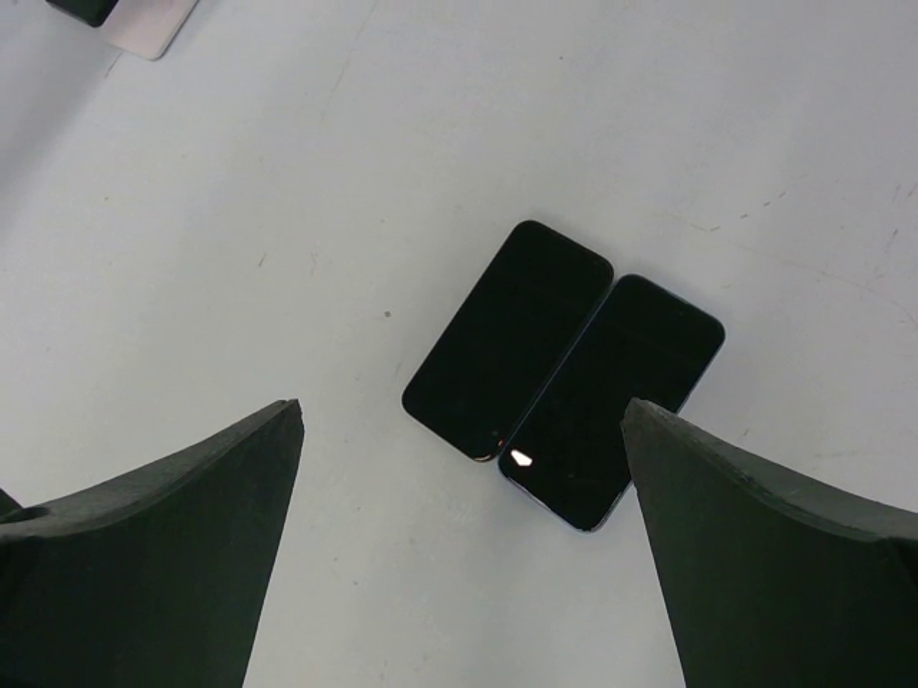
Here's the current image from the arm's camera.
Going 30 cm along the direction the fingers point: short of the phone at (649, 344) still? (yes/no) No
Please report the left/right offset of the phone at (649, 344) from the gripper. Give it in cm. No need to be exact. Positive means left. -11
